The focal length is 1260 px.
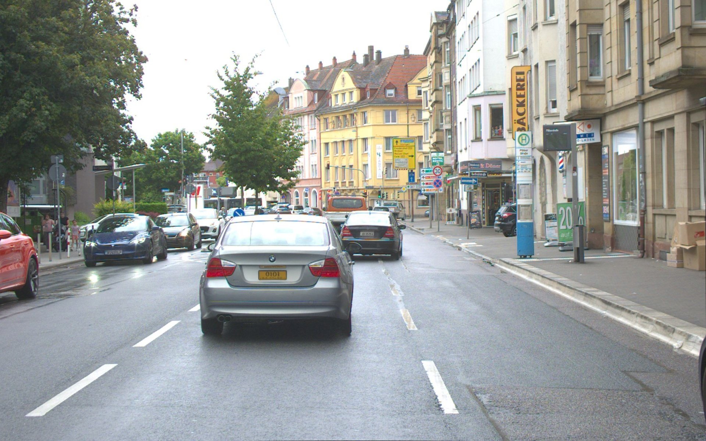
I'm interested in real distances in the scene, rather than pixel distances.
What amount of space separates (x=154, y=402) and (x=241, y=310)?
3.77 metres

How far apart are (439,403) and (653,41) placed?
23212 mm

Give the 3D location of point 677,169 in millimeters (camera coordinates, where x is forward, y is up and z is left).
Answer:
(30430, 1125, -7885)

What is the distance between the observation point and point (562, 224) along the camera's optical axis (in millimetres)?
43136

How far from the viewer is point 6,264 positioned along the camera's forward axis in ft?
68.0

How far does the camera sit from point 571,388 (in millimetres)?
10883

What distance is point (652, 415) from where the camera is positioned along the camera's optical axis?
31.7 feet

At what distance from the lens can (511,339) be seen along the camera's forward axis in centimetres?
1460

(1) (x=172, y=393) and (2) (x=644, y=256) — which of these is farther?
(2) (x=644, y=256)

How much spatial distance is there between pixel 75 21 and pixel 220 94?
19.9ft

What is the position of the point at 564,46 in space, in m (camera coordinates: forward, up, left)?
(44.40, 5.92, -7.55)

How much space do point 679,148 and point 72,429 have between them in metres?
23.2

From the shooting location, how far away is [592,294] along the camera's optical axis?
21.3 m

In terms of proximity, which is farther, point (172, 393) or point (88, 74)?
point (88, 74)

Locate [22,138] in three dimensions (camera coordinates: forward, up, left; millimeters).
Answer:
(45687, 2782, 11884)

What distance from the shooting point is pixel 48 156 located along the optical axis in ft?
152

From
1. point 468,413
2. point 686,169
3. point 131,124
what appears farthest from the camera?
point 131,124

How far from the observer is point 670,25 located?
1051 inches

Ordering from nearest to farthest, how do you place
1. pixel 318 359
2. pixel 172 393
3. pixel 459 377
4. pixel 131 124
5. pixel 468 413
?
pixel 468 413, pixel 172 393, pixel 459 377, pixel 318 359, pixel 131 124

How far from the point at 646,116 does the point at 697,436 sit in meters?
24.5

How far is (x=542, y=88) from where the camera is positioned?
51.1 metres

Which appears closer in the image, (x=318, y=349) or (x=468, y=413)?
(x=468, y=413)

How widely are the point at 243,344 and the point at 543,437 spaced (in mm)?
5636
